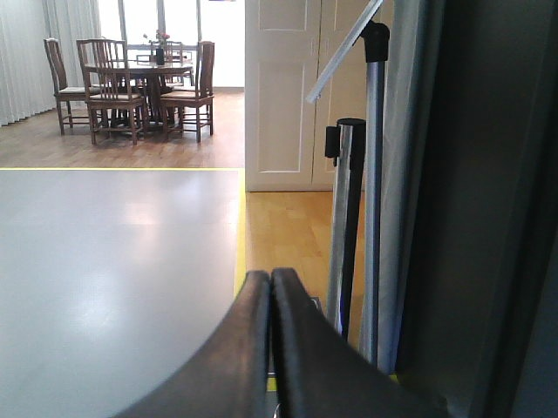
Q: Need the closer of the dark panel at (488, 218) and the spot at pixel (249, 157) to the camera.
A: The dark panel at (488, 218).
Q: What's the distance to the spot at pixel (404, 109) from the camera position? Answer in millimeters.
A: 1006 millimeters.
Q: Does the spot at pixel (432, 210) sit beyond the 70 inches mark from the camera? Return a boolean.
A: False
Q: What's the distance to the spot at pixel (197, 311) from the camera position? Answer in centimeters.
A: 175.9 centimeters.
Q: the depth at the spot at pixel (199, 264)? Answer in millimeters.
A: 2161 millimeters.
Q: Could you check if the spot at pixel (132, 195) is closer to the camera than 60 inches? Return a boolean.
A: False
